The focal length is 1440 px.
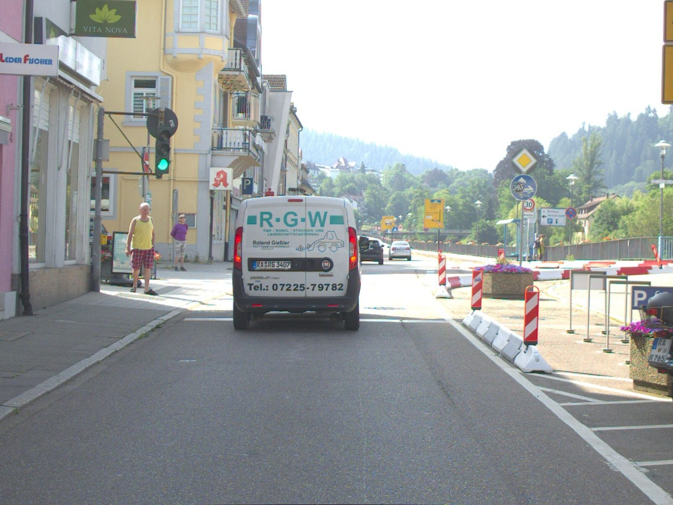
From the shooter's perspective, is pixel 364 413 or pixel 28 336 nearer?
pixel 364 413

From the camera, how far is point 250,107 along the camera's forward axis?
65.4 meters

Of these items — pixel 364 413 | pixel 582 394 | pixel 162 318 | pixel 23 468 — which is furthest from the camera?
pixel 162 318

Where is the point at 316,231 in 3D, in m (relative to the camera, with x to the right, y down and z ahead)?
(-0.27, -0.28, 19.14)

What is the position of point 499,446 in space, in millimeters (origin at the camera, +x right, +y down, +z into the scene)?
(1116, 1324, 9920)

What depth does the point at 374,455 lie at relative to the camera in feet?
30.7

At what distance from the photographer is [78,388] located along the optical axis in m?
13.1

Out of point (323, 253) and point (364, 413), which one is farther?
point (323, 253)

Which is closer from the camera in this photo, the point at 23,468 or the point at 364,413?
the point at 23,468

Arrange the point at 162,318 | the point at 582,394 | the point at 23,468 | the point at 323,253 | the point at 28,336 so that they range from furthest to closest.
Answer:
the point at 162,318
the point at 323,253
the point at 28,336
the point at 582,394
the point at 23,468

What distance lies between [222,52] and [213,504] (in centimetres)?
4530

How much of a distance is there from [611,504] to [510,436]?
2.49 m

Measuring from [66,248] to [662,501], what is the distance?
54.5ft

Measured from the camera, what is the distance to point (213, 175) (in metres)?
52.4

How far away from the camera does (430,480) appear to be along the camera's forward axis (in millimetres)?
8485

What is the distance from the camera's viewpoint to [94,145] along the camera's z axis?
1034 inches

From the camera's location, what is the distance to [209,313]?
23.1m

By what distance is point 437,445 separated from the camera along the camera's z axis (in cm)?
987

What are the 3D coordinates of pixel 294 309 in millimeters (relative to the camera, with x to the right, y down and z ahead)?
(-559, 750, 19048)

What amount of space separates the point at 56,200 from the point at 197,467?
1509 centimetres

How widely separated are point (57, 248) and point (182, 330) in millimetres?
4723

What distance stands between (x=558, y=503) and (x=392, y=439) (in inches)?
91.1

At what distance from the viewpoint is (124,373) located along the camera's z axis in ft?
47.2
